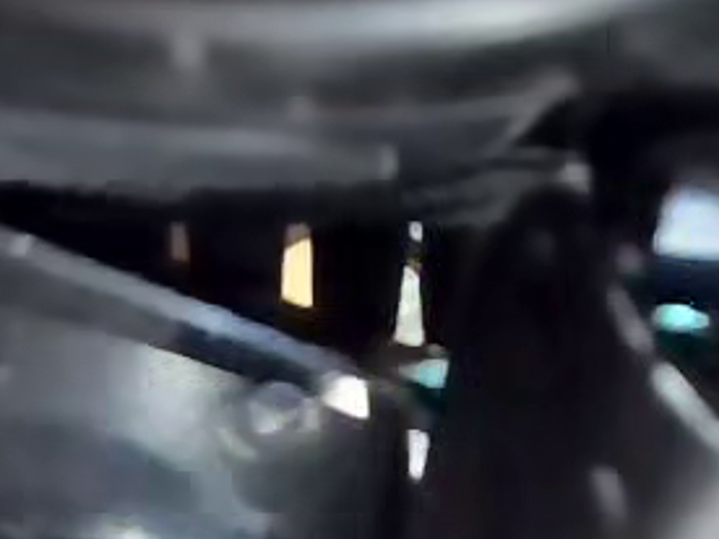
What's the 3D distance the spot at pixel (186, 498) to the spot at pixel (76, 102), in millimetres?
49 mm
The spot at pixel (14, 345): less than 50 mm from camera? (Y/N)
N
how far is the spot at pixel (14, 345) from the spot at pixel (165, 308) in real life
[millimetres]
19 mm
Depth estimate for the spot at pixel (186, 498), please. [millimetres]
84 mm
